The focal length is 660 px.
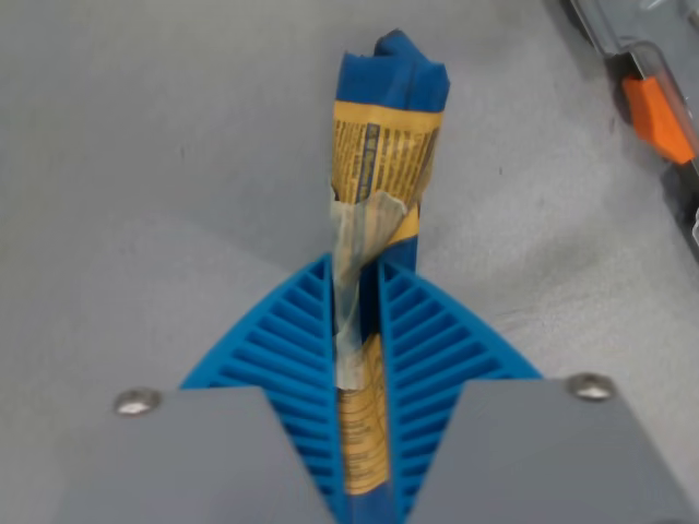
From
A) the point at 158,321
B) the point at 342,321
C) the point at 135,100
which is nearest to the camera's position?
the point at 342,321

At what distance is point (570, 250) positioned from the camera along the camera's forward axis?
213mm

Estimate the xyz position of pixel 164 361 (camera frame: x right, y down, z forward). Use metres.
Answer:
(-0.065, 0.032, 0.228)

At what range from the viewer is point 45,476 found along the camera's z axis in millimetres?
245

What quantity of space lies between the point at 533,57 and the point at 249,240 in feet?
0.333

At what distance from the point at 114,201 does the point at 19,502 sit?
0.420 ft

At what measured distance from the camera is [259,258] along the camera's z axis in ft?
0.701

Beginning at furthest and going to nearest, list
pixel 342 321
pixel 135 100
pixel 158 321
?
pixel 158 321, pixel 135 100, pixel 342 321

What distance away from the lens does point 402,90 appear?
148mm

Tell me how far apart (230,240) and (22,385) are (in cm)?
9.3

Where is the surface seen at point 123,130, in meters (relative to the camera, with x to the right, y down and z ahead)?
(-0.068, -0.041, 0.198)

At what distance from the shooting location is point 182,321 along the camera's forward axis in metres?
0.222

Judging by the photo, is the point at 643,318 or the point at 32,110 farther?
the point at 643,318

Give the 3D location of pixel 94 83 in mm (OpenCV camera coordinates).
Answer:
(-75, -54, 193)

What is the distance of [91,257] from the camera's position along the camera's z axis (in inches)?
8.39

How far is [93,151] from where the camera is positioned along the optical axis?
0.200 meters

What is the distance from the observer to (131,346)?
22.5 cm

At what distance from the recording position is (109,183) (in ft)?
0.670

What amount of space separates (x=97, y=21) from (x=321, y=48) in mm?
63

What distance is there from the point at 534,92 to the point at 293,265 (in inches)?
3.57

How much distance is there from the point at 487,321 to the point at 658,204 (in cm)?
6.4

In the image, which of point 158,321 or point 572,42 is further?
point 158,321
